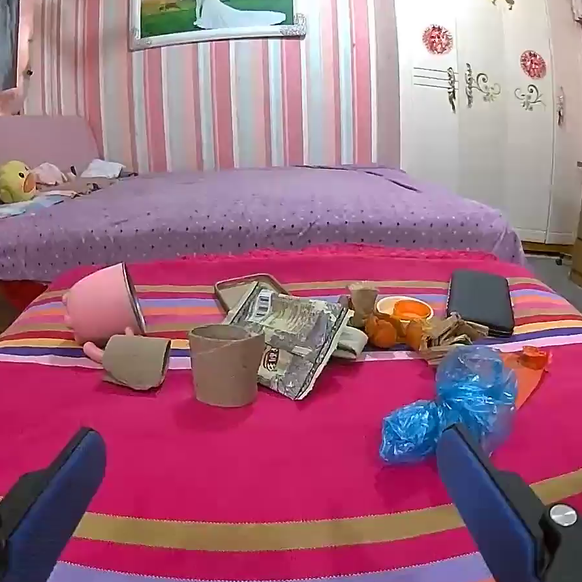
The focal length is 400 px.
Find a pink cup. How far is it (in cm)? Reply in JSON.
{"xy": [100, 305], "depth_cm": 36.0}
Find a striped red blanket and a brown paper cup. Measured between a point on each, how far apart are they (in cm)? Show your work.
Striped red blanket: pixel (253, 581), depth ≈ 17.0 cm
Brown paper cup: pixel (224, 352), depth ≈ 28.8 cm
Gap across the image ≈ 10.9 cm
Depth gap = 28.8 − 17.0 = 11.8 cm
Total distance = √(gap across the image² + depth gap²) = √(10.9² + 11.8²) = 16.1 cm
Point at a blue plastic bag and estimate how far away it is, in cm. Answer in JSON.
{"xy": [474, 381], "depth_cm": 22.2}
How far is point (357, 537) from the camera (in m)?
0.19
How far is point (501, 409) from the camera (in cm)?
20.3
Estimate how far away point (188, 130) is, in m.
2.81
